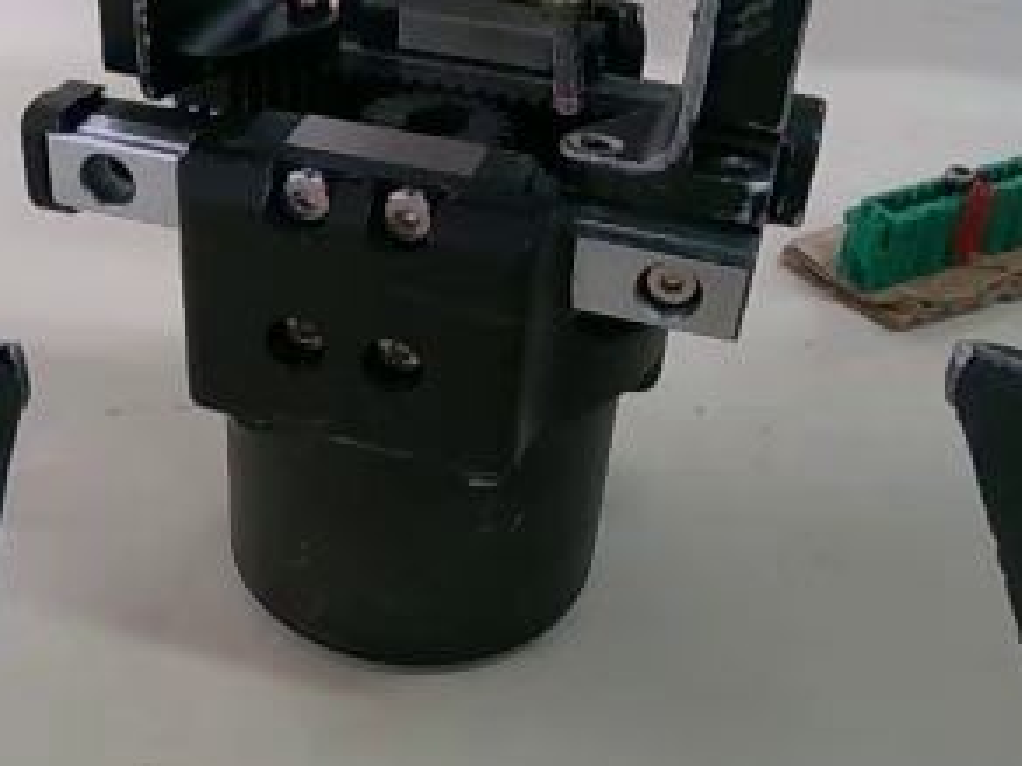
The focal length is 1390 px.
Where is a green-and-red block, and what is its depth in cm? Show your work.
Pixel: (925, 229)
Edge pixels: (949, 171), (974, 255)
Span in pixels = √((974 - 949)² + (255 - 171)²) = 88 px
Real span ≈ 1.6 cm
Distance from the camera = focal length × real span / span in pixels = 1390 × 1.6 / 88 = 25.3 cm
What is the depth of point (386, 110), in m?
0.15
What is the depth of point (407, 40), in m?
0.16
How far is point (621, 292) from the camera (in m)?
0.13
